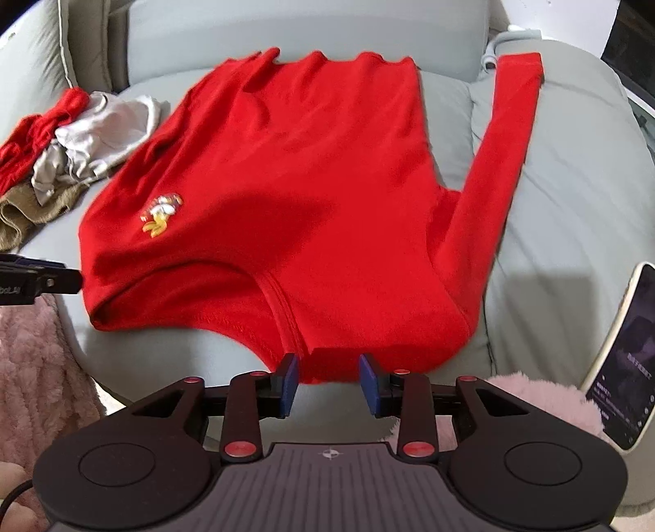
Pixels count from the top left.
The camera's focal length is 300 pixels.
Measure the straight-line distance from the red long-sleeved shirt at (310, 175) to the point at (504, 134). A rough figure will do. about 23 cm
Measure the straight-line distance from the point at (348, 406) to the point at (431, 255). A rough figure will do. about 14 cm
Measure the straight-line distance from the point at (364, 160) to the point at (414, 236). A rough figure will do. about 12 cm
